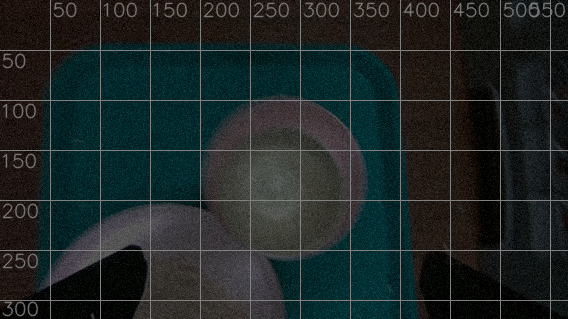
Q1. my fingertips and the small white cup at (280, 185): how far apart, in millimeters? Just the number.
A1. 152

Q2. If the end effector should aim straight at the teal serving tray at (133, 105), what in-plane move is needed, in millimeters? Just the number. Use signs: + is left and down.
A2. 135, -4

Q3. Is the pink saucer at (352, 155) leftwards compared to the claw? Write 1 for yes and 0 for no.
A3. 0

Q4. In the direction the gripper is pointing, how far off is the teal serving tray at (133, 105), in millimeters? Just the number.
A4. 179

